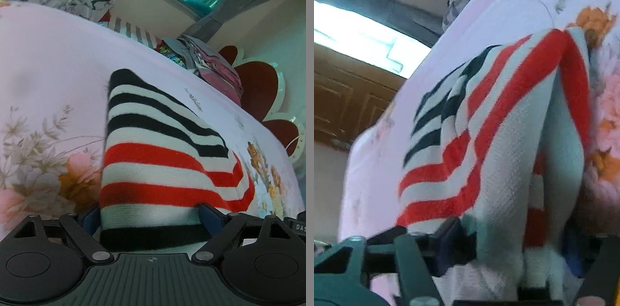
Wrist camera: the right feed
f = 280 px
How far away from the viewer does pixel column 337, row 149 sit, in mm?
2327 millimetres.
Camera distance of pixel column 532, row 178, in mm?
119 millimetres.
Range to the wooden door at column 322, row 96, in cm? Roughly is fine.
233 centimetres.
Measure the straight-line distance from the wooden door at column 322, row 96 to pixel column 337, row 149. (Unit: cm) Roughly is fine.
52 centimetres.
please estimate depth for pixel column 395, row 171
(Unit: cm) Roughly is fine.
51 centimetres.
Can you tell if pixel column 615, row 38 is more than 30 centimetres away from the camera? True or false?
False.
